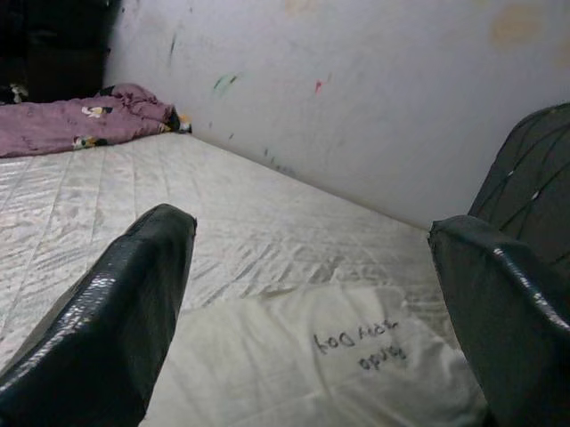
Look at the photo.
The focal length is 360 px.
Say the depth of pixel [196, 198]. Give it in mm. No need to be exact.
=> 1128 millimeters
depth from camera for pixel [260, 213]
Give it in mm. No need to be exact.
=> 1158 millimeters
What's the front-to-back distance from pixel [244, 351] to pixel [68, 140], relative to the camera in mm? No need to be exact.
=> 790 millimeters
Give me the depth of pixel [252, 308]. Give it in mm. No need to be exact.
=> 522 millimeters
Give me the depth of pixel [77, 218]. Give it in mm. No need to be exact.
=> 866 millimeters
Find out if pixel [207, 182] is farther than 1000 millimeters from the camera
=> yes
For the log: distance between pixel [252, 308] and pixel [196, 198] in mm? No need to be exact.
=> 670 millimeters
